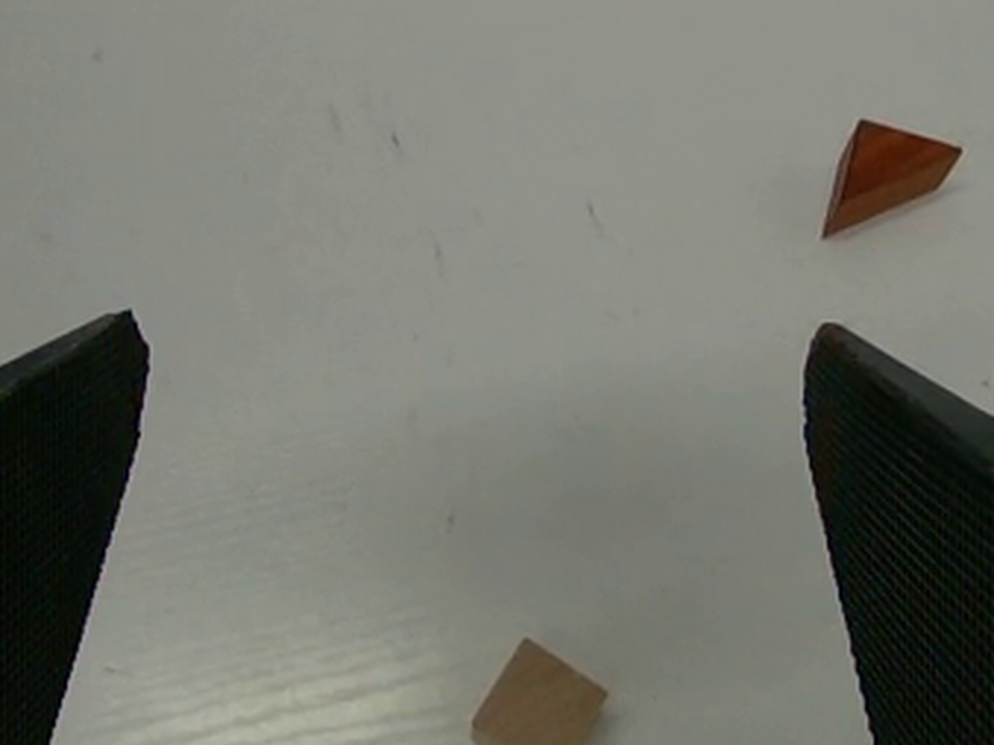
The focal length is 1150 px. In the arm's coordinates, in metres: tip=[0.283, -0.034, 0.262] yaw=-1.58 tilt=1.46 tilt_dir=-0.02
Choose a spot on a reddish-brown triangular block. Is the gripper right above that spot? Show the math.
Reddish-brown triangular block: pixel (889, 168)
Spot straight below the gripper: (465, 702)
Offset right in the image ≈ 0.159 m
Offset up in the image ≈ 0.191 m
Image right, in the arm's axes = (cos(yaw), sin(yaw)) = (cos(-1.58), sin(-1.58)) = (-0.009, -1.000)
Image up, in the arm's axes = (-sin(yaw), cos(yaw)) = (1.000, -0.009)
Move = offset right × image right + offset up × image up = 0.159 × (-0.009, -1.000) + 0.191 × (1.000, -0.009) = (0.190, -0.161) m
Target = tip + move = (0.283, -0.034) + (0.190, -0.161) = (0.473, -0.195) m
Distance to move = √(0.190² + (-0.161)²) = 0.249 m
Lined up (within 0.02 m)? 0.249 ≥ 0.02, so no
